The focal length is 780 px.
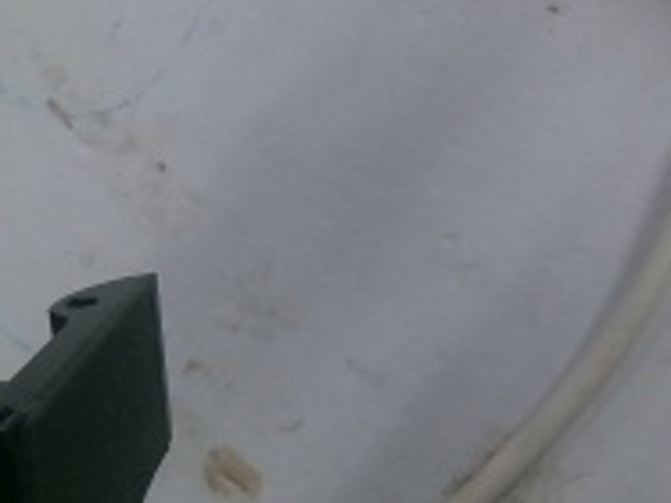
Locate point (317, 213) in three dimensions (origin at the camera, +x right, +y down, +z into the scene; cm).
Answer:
(-0.4, -0.9, 19.6)

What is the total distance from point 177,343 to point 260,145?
0.054 meters

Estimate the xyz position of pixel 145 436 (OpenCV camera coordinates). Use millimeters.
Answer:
(-26, 25, 105)

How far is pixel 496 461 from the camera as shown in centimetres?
17.6

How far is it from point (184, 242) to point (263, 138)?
33mm

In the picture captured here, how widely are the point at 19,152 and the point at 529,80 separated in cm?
13.5

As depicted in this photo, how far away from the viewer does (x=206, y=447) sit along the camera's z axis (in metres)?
0.194

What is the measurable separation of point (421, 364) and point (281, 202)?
0.175ft

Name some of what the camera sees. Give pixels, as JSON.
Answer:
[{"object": "cord", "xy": [575, 407]}]

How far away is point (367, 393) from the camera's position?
0.615 ft

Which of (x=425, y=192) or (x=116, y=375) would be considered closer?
(x=116, y=375)

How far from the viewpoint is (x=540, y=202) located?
18.4 cm

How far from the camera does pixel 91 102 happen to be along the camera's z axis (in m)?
0.213

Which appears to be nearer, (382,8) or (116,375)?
(116,375)

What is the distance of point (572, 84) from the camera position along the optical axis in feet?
0.611

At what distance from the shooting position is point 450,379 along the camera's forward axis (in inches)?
7.23

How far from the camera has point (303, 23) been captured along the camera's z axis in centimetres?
20.3

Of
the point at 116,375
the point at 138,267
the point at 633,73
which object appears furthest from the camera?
the point at 138,267
